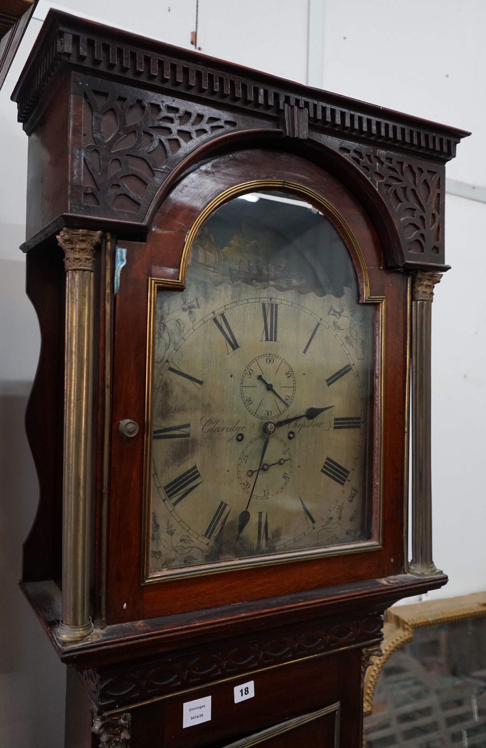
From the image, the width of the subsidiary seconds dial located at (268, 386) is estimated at 78 millimetres.
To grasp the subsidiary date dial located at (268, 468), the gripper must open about 77 millimetres.
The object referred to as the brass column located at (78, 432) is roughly 427 millimetres long.
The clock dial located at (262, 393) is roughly 255 millimetres across.
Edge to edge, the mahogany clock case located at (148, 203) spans 468 millimetres.
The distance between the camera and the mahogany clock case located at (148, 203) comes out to 946 millimetres.
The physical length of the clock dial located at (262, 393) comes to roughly 428 millimetres.
